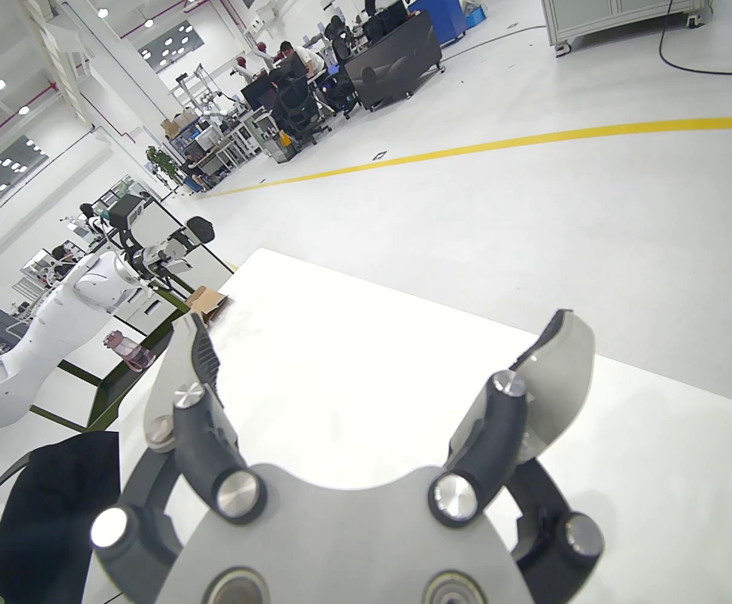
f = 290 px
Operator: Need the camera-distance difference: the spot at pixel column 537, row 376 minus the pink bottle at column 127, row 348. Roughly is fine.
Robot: -0.9 m
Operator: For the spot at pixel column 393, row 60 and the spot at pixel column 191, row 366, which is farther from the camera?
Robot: the spot at pixel column 393, row 60
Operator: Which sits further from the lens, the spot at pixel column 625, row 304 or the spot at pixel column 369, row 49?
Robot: the spot at pixel column 369, row 49
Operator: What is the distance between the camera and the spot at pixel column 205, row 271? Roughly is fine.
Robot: 1.5 m
